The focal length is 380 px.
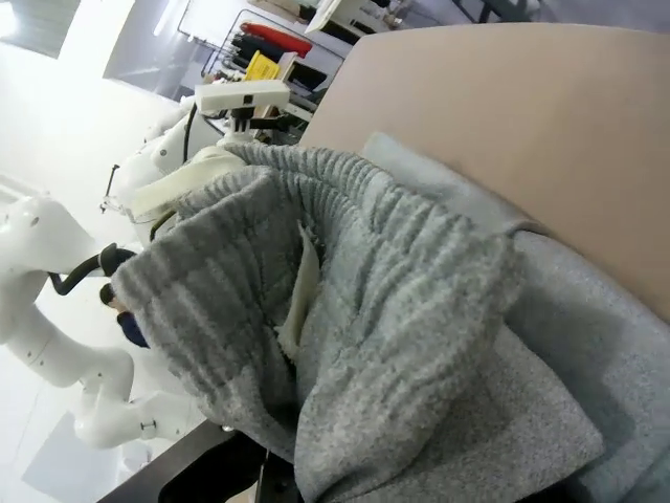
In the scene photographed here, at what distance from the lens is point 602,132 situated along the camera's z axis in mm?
132

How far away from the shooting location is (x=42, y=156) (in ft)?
10.358

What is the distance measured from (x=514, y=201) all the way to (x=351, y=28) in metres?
1.770

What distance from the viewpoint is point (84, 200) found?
343.5cm

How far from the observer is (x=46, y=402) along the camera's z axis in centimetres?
233.8

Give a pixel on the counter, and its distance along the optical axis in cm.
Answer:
(503, 116), 20.0 cm

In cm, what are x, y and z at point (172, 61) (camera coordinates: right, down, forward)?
(-208.4, -254.9, 407.3)

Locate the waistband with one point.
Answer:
(315, 284)

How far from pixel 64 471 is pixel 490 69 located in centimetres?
118.3

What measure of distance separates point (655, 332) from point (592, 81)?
0.126 meters

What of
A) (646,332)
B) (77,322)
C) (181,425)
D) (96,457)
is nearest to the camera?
(646,332)

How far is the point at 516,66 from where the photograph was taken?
200mm

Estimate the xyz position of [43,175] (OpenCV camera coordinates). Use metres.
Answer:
(-3.229, -0.941, 3.233)

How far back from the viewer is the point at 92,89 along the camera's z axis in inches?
120.02

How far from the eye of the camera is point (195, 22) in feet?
11.933

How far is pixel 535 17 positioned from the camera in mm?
1452

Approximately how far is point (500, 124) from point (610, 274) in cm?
12.1

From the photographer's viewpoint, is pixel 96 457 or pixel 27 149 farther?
pixel 27 149

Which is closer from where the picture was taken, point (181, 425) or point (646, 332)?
point (646, 332)
